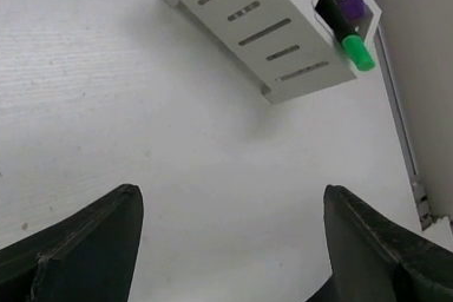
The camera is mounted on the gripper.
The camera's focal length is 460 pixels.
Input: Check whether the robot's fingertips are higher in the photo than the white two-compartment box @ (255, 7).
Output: no
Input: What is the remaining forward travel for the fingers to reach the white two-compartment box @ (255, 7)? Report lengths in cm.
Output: 31.2
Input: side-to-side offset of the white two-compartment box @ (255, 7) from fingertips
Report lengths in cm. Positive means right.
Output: 1.2
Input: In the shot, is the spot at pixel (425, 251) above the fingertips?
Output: no
